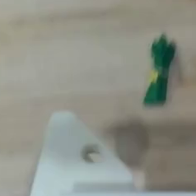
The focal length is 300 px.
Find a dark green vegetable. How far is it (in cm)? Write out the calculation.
Location: (157, 81)
Edges: (155, 105), (165, 35)
Size in the image = sqrt((165 - 155)**2 + (105 - 35)**2) = 71 px
Actual size ~ 10.7 cm
Distance from the camera = focal length * actual size / size in the image = 300 * 10.7 / 71 = 45.2 cm
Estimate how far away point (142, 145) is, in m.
0.415
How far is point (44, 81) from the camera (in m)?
0.458
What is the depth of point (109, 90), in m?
0.440
